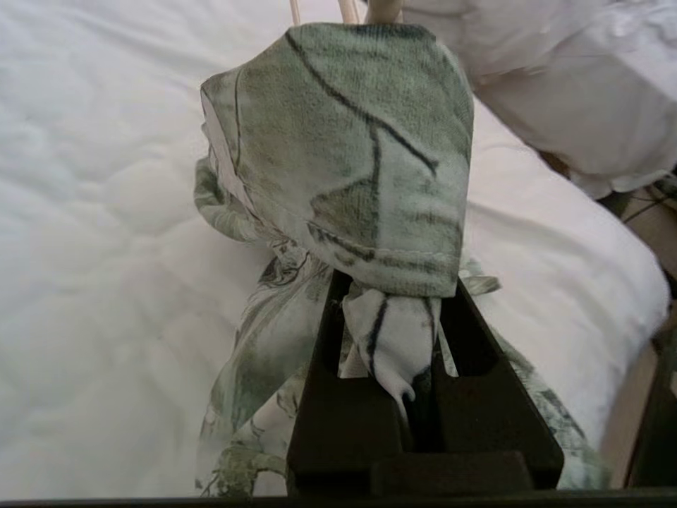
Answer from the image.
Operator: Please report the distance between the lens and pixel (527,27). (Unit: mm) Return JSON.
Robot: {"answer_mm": 867}
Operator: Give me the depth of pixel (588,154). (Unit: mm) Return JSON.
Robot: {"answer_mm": 999}
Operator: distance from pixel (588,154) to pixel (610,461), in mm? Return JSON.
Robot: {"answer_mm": 785}
